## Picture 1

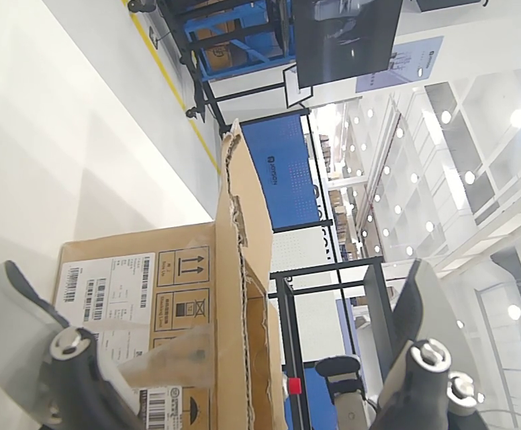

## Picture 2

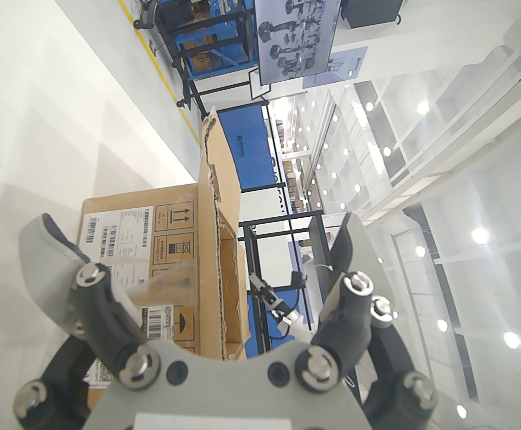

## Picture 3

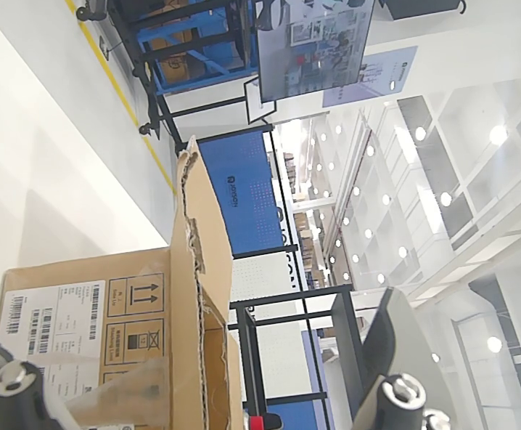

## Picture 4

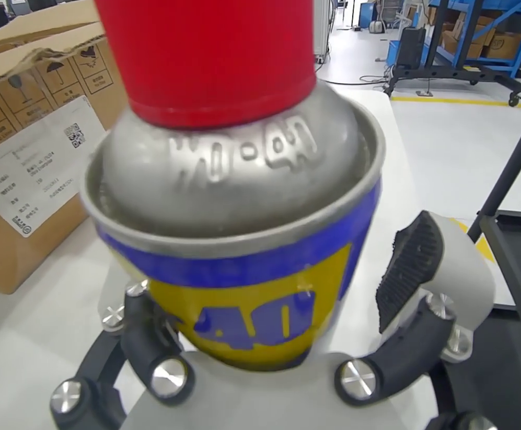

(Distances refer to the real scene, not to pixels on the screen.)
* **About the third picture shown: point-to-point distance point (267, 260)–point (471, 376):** 3.76 m.
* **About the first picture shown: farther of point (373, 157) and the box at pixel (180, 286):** Point (373, 157).
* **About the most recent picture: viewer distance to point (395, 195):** 0.25 m.
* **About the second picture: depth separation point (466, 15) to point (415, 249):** 2.48 m.
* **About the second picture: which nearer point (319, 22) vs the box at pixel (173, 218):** The box at pixel (173, 218).
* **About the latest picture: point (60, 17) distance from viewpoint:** 0.31 m.
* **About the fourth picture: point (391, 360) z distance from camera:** 0.06 m.
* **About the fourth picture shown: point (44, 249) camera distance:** 0.24 m.
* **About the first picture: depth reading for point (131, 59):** 2.01 m.
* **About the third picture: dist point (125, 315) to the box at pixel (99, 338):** 0.03 m.
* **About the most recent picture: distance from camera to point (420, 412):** 0.13 m.
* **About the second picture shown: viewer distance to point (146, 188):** 0.46 m.
